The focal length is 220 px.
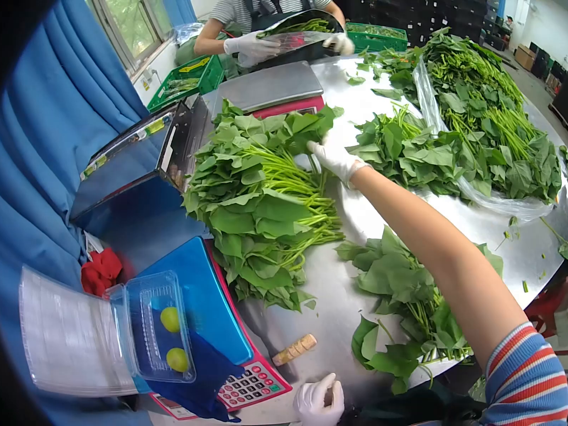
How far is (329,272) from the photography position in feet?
1.277

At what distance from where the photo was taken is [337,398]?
251mm

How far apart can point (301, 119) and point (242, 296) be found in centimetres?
34.8

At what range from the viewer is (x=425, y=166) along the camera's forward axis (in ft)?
1.280

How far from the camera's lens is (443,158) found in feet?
1.149

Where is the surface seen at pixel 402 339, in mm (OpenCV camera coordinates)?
(203, 228, 298)

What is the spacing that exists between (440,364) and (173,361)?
448 millimetres

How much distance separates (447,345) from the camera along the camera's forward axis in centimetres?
22.6

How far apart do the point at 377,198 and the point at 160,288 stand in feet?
1.269

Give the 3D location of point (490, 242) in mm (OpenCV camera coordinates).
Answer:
(451, 65, 317)

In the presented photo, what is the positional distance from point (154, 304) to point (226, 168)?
0.268 meters

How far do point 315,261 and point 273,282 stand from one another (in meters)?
0.102

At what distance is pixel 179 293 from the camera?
0.920ft

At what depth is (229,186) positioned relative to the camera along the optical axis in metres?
0.335

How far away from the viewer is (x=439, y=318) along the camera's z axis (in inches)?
9.98

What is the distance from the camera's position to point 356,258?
0.372 metres

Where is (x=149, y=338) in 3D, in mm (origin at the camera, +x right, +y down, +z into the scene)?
(-250, 217, 288)
